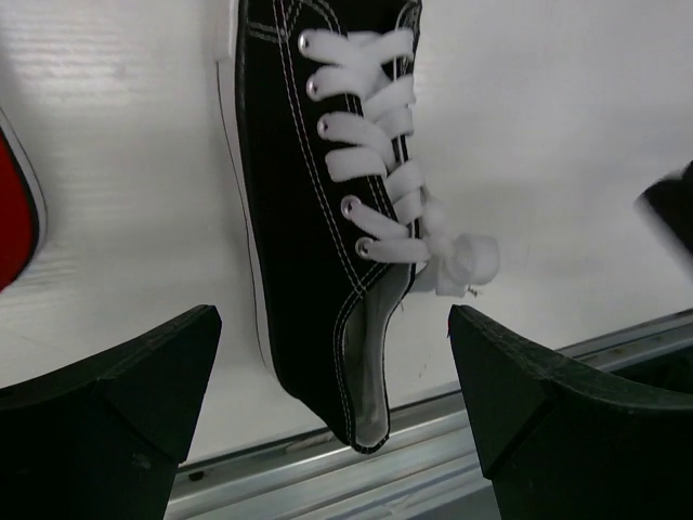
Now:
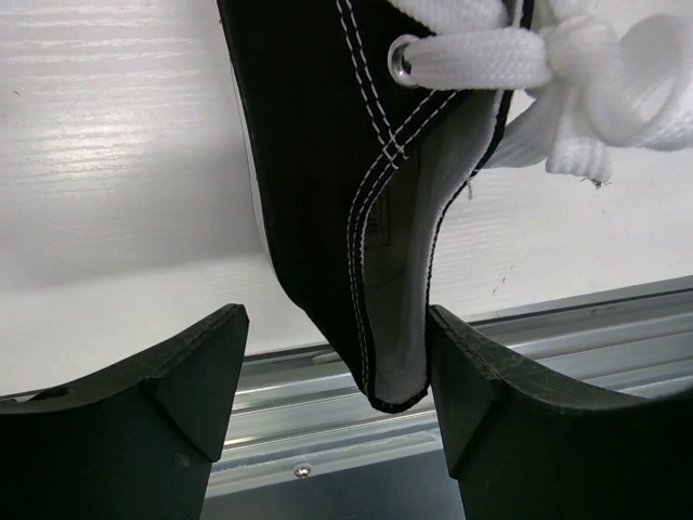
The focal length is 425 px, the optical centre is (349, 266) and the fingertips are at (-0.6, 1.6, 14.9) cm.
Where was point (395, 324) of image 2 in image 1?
[360, 398]
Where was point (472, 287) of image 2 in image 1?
[405, 373]
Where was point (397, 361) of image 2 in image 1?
[365, 421]
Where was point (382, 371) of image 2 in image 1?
[358, 426]
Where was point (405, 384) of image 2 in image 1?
[373, 433]
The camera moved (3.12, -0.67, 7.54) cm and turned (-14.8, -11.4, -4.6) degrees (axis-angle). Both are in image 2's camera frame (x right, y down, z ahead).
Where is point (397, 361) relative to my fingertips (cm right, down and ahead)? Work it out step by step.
In image 1: (365, 421)
Lens distortion: small
Corrected for the turn = (365, 421) rotated by (14.8, 11.4, 4.6) degrees = (440, 311)
Disparity in y = 311 - 361 = -50 px
Pixels from centre = 311 - 266 = 45 px
Depth = (focal length * move down - pixels from centre * move ahead) / disparity = (425 * (-0.67) - 45 * 7.54) / (-50) = (-284.75 - 339.3) / (-50) = -624.05 / (-50) = 12.5 cm
Right of the camera = (x - centre x) * depth / focal length = (397 - 349) * 12.5 / 425 = 1.4 cm
Down from the camera = (y - centre y) * depth / focal length = (361 - 266) * 12.5 / 425 = 2.8 cm
Offset = (right, down, depth) - fingertips = (1.4, 2.8, 12.5) - (-0.6, 1.6, 14.9) = (2.0, 1.2, -2.4) cm
Between the fingers? maybe
